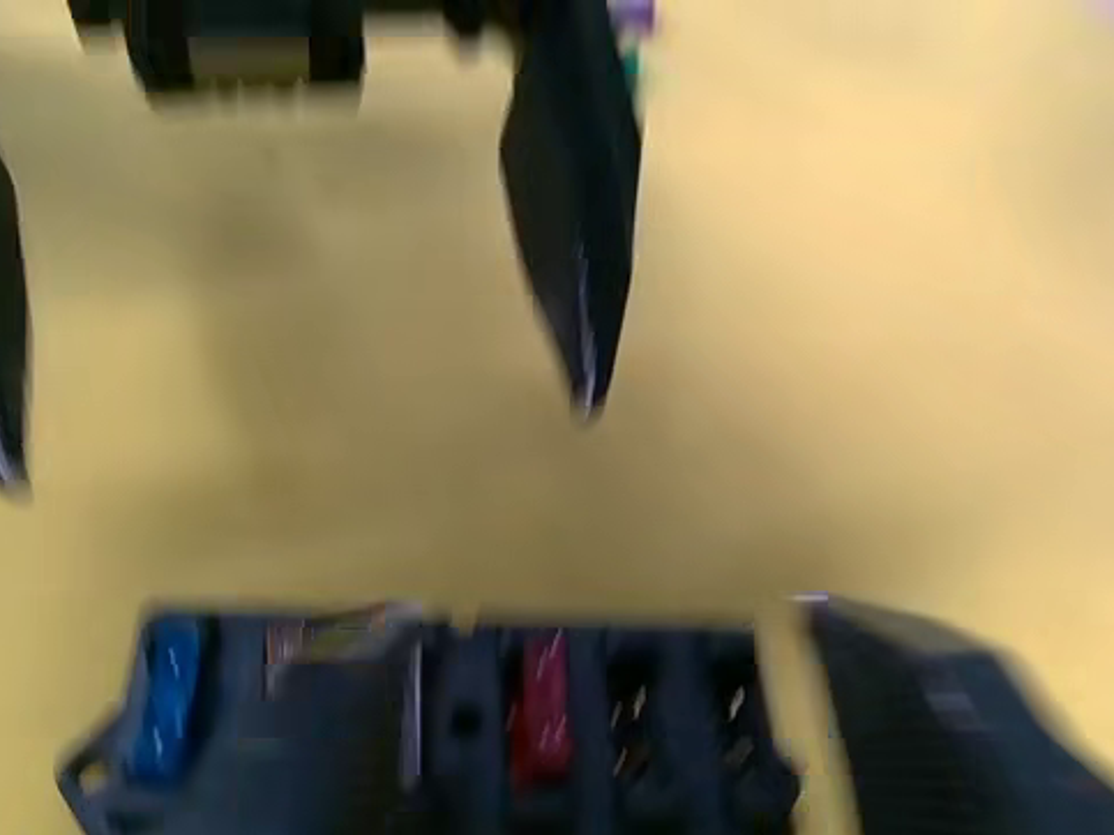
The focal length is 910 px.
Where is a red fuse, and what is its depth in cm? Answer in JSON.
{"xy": [540, 732], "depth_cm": 11.8}
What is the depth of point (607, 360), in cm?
13.3
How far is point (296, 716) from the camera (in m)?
0.071
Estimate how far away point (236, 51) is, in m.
0.135
